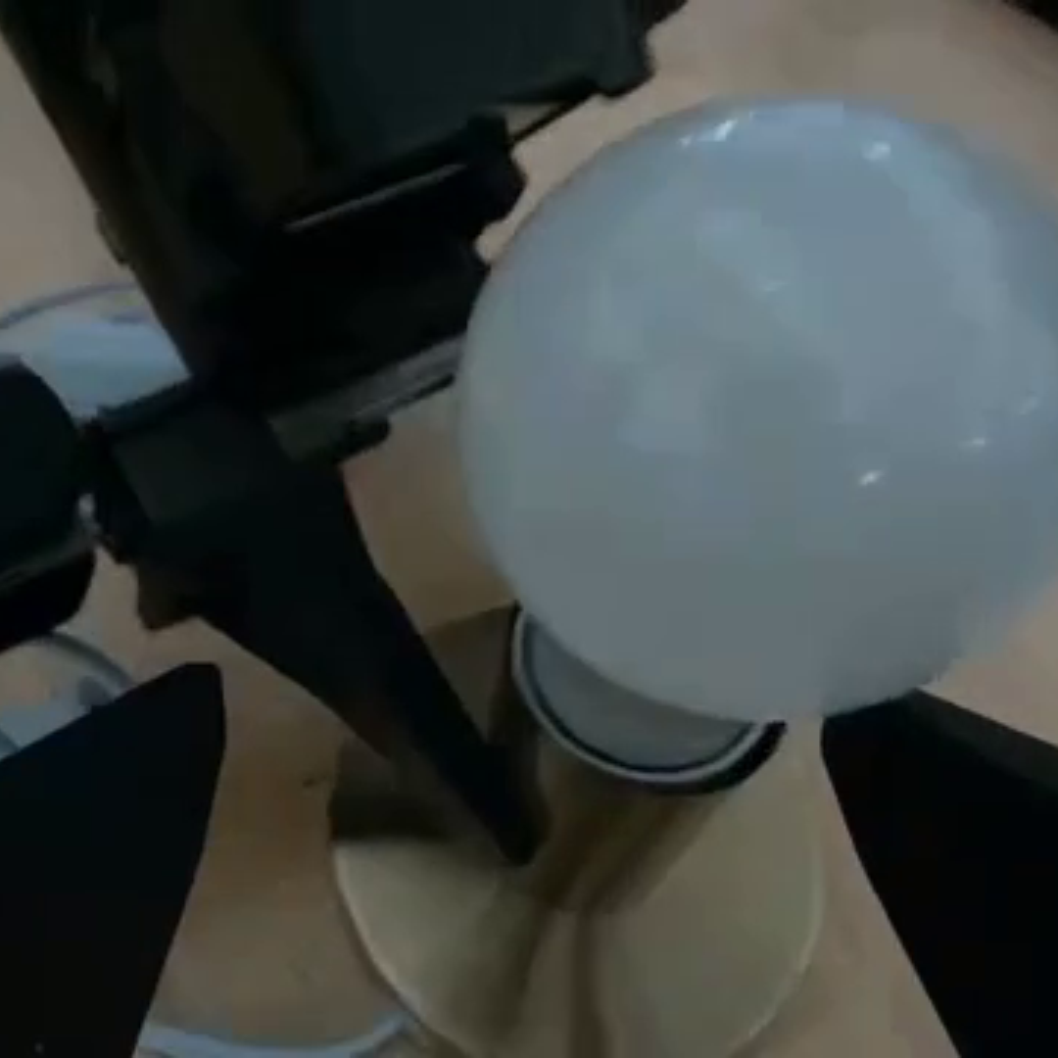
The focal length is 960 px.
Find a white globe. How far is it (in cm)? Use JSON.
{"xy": [789, 371], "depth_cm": 7.2}
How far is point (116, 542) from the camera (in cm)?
14.2
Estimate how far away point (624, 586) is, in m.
0.08
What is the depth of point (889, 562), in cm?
7.4
